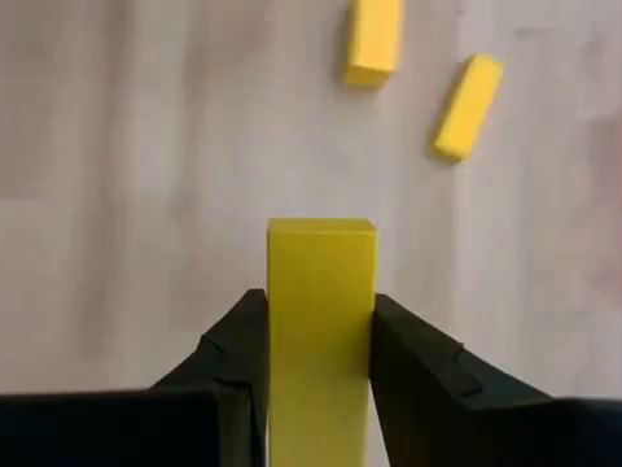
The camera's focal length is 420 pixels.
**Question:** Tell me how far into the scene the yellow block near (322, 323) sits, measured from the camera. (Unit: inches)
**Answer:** 4 in.

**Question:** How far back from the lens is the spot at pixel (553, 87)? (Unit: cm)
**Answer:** 33 cm.

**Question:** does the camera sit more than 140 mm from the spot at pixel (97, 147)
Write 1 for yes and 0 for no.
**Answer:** 1

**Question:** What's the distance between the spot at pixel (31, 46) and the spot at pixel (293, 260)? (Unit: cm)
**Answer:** 27 cm.

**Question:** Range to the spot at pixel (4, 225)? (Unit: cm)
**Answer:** 25 cm.

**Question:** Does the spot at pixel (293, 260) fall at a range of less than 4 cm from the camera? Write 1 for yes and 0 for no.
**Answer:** 0

